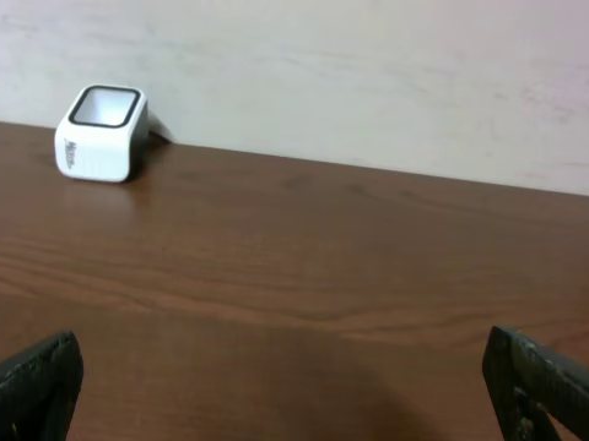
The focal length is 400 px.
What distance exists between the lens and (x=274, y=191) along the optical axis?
511mm

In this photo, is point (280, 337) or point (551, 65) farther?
point (551, 65)

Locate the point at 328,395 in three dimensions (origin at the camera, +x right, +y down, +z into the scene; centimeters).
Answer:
(2.3, 11.9, 27.2)

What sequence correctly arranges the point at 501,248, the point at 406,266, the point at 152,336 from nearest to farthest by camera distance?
the point at 152,336 → the point at 406,266 → the point at 501,248

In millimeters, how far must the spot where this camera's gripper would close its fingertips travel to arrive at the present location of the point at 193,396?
190

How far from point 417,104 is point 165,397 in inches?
19.04

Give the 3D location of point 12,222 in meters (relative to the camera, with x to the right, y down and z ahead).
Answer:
(-0.281, 0.002, 0.382)

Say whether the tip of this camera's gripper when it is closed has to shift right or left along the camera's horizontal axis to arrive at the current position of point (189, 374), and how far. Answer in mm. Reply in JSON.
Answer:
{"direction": "left", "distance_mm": 67}

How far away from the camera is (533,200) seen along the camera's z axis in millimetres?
599

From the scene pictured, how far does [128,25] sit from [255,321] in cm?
43.0

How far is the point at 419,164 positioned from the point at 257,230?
30.3cm

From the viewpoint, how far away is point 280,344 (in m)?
0.30

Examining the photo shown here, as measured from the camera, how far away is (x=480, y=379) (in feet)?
0.99

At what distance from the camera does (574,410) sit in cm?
7.0

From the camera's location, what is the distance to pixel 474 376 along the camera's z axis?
30.4 cm

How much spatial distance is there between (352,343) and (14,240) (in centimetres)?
32.1

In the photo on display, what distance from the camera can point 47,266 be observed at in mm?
337

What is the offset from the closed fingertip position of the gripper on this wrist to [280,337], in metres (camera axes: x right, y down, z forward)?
(-0.007, 0.056, 0.214)

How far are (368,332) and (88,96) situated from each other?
429mm

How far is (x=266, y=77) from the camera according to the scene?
54.2 cm

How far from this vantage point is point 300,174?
565 millimetres

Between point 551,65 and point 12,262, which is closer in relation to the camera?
point 12,262

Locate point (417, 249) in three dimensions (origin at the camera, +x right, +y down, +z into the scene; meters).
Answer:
(0.134, 0.032, 0.442)

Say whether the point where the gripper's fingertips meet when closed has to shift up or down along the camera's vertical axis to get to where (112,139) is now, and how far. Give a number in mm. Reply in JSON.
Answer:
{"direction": "up", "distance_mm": 127}

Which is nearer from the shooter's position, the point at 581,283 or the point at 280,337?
the point at 280,337

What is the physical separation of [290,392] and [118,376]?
0.379 feet

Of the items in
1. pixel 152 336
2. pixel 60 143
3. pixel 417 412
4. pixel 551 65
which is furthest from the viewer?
pixel 551 65
